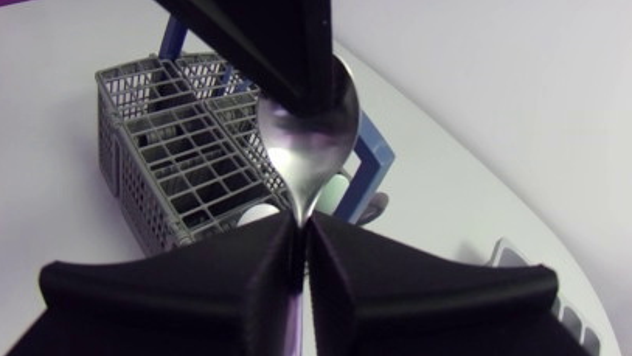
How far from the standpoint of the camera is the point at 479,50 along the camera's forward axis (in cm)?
60.0

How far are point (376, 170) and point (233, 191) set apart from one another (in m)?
0.108

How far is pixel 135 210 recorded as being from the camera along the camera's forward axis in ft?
0.870

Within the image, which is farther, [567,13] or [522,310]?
[567,13]

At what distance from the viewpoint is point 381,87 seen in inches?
27.67

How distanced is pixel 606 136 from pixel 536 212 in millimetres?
225

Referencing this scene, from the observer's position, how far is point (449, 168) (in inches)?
24.04

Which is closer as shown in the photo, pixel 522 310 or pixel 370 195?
pixel 522 310

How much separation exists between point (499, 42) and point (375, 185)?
0.558m

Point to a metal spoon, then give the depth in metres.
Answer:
[316,142], 0.095 metres

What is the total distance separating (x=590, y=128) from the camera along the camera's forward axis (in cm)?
52.3

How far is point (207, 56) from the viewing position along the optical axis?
314 mm

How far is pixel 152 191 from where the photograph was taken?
20.5 cm

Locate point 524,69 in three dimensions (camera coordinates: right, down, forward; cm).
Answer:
(39.7, -19.0, 56.3)

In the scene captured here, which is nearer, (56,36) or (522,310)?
(522,310)

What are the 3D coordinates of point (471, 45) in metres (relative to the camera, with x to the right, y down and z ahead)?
(0.306, -0.247, 0.605)

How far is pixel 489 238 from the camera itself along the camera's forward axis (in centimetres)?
52.5

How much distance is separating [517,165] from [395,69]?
1.105 feet
